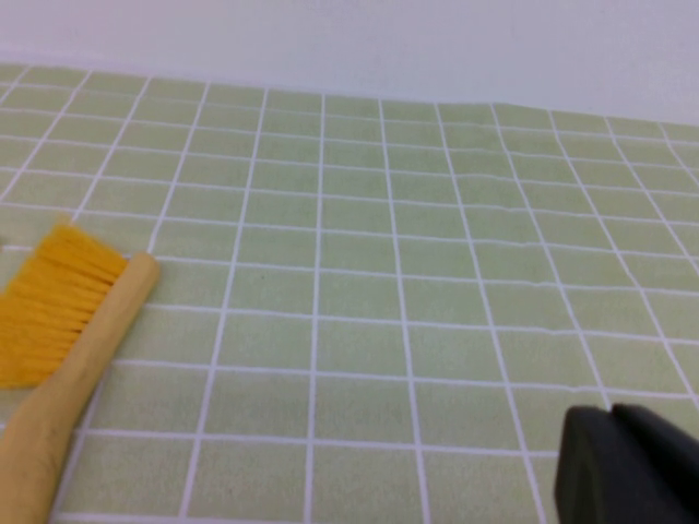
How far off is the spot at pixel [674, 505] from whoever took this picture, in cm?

8.4 centimeters

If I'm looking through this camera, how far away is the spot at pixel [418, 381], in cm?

33.5 centimeters

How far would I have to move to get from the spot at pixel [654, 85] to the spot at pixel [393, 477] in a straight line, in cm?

45.2 centimeters

